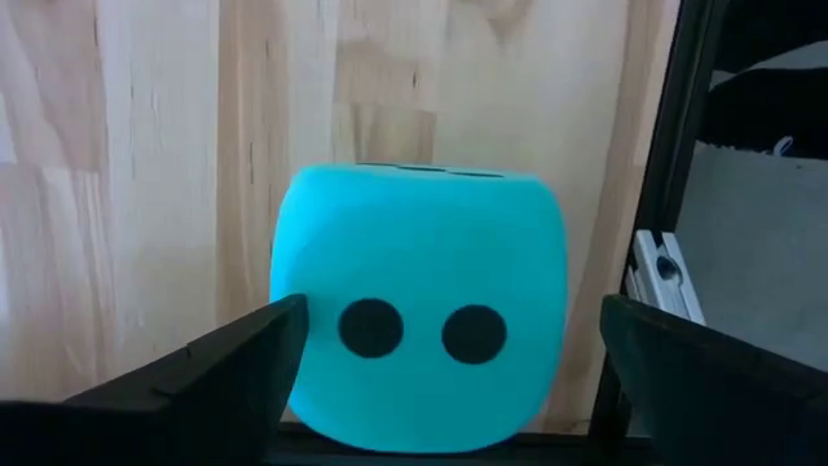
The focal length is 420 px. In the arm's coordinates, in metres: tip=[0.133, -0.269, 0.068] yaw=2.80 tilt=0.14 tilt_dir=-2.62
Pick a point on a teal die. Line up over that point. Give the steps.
Teal die: pixel (421, 246)
Going straight down, the gripper lands at: (456, 309)
Error right in the image ≈ -0.010 m
Error up in the image ≈ 0.018 m
Image right, in the arm's axes = (cos(yaw), sin(yaw)) = (cos(2.80), sin(2.80)) = (-0.942, 0.335)
Image up, in the arm's axes = (-sin(yaw), cos(yaw)) = (-0.335, -0.942)
Move = error right × image right + error up × image up = -0.010 × (-0.942, 0.335) + 0.018 × (-0.335, -0.942) = (0.003, -0.020) m
New position = tip + move = (0.133, -0.269) + (0.003, -0.020) = (0.136, -0.289) m
Distance to move = √(0.003² + (-0.020)²) = 0.02022 m
Lined up to begin with (within 0.02 m)? 0.02022 ≥ 0.02, so no
